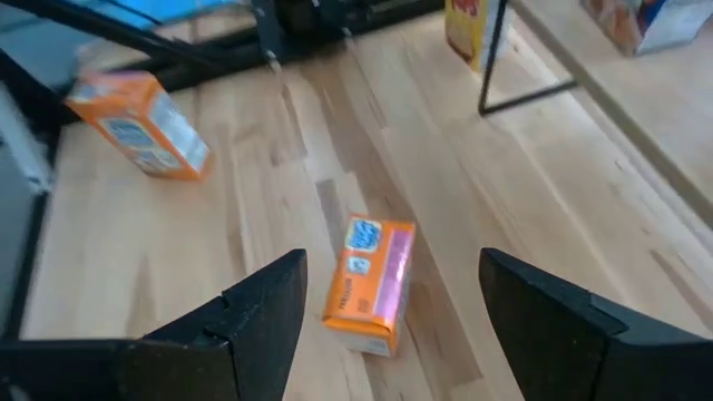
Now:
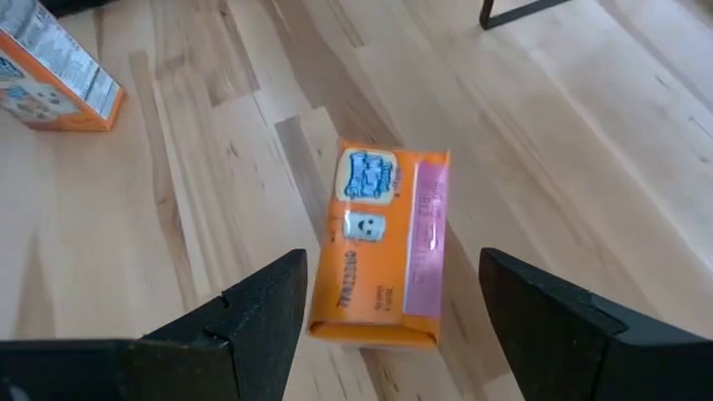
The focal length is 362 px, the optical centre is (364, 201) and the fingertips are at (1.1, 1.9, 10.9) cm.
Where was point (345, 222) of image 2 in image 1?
[348, 261]
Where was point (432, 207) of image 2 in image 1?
[399, 257]
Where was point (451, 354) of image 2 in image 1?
[429, 364]
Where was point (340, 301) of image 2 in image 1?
[340, 305]
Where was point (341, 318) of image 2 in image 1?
[340, 314]
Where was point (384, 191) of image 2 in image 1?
[372, 245]
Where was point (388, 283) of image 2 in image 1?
[366, 297]
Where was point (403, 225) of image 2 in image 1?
[380, 266]
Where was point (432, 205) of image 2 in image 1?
[399, 256]
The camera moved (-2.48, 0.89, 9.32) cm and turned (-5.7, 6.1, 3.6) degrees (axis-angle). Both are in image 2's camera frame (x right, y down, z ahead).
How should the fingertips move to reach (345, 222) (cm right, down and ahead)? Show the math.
In image 1: (348, 261)
Lens distortion: small
With the camera's turn undone = (348, 261) rotated by (5.7, -6.1, -3.6) degrees = (312, 227)
Shift in x = 312 - 345 = -33 px
Pixels from centre = 312 - 364 = -52 px
Depth = (focal length * move right - pixels from centre * move ahead) / shift = (362 * (-2.48) - (-52) * 9.32) / (-33) = (-897.76 - (-484.64)) / (-33) = -413.12 / (-33) = 12.5 cm
Right of the camera = (x - centre x) * depth / focal length = (345 - 364) * 12.5 / 362 = -0.7 cm
Down from the camera = (y - centre y) * depth / focal length = (222 - 201) * 12.5 / 362 = 0.7 cm
From the fingertips = (right, down, depth) - fingertips = (-0.7, 0.7, 12.5) - (1.1, 1.9, 10.9) = (-1.8, -1.2, 1.6) cm
Is that point where the fingertips would close? no
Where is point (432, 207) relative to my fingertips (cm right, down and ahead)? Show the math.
In image 1: (399, 257)
Lens distortion: small
With the camera's turn undone = (399, 257) rotated by (5.7, -6.1, -3.6) degrees = (362, 219)
Shift in x = 362 - 432 = -70 px
Pixels from centre = 362 - 364 = -2 px
Depth = (focal length * move right - pixels from centre * move ahead) / shift = (362 * (-2.48) - (-2) * 9.32) / (-70) = (-897.76 - (-18.64)) / (-70) = -879.12 / (-70) = 12.6 cm
Right of the camera = (x - centre x) * depth / focal length = (432 - 364) * 12.6 / 362 = 2.4 cm
Down from the camera = (y - centre y) * depth / focal length = (207 - 201) * 12.6 / 362 = 0.2 cm
From the fingertips = (right, down, depth) - fingertips = (2.4, 0.2, 12.6) - (1.1, 1.9, 10.9) = (1.3, -1.7, 1.7) cm
Is that point where the fingertips would close? no
